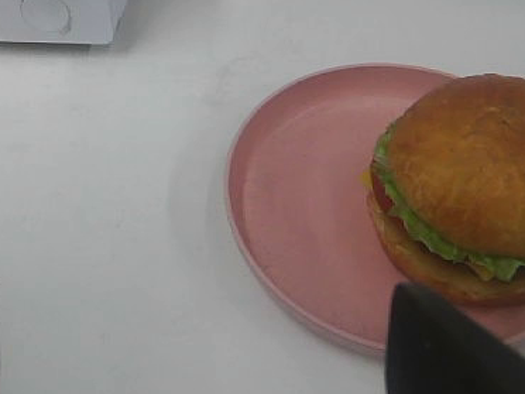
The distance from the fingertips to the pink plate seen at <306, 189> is 12.9 inches.
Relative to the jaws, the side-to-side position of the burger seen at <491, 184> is 5.6 inches to the right.
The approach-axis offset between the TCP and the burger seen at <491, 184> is 7.7 inches.
